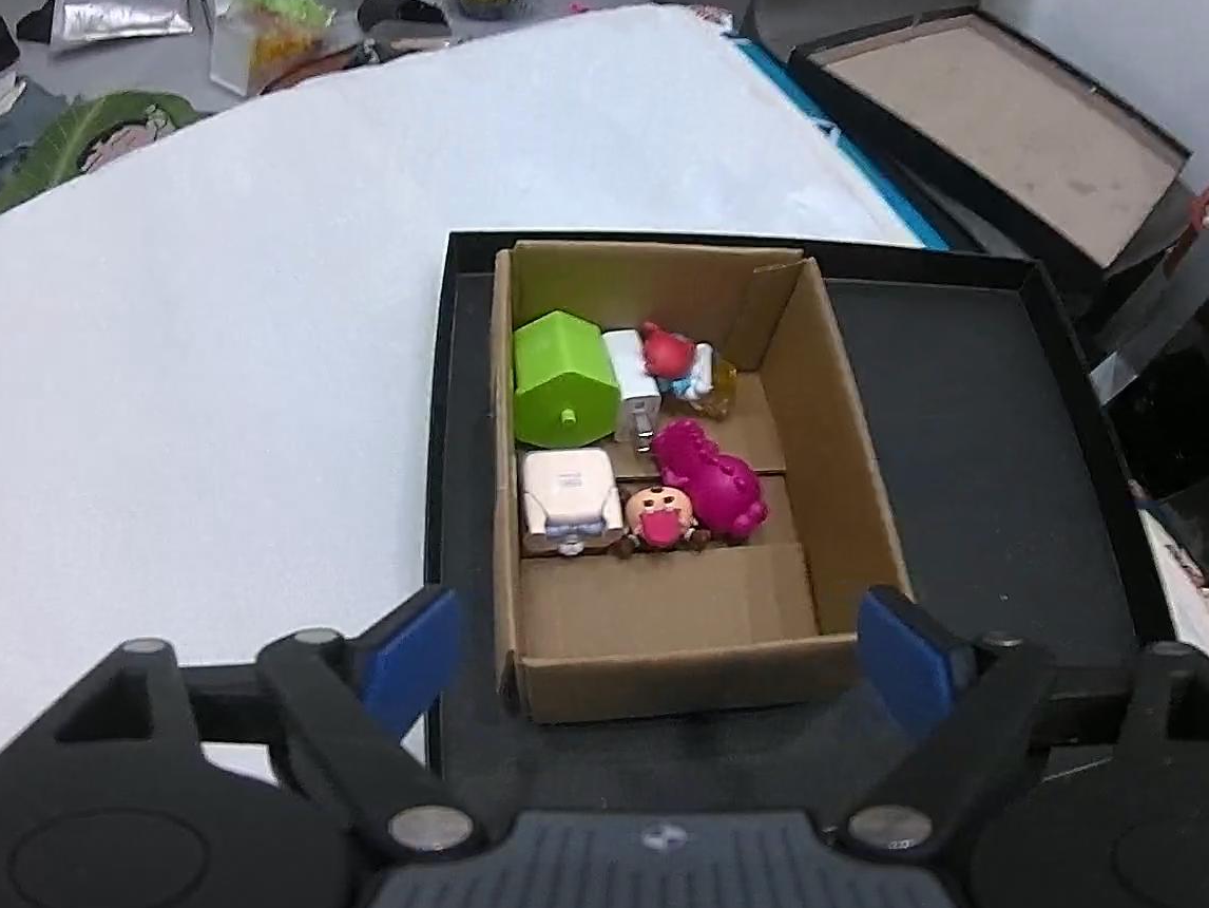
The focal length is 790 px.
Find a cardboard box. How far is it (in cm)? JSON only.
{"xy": [613, 666], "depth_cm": 26.9}
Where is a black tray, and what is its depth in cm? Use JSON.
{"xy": [999, 461], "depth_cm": 47.5}
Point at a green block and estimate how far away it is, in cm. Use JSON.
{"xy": [565, 385], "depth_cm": 37.6}
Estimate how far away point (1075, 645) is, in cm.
41.4
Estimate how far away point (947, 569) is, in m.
0.427
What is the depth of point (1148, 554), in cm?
42.3
